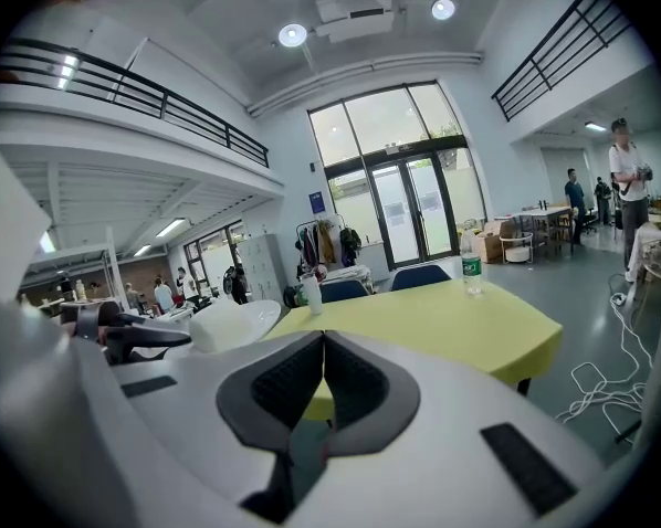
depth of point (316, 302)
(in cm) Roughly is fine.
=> Depth: 93 centimeters.
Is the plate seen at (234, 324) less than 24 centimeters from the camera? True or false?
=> True
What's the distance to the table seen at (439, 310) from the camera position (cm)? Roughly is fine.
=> About 64 centimeters from the camera.
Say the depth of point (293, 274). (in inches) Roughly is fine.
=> Point (293, 274) sits about 157 inches away.
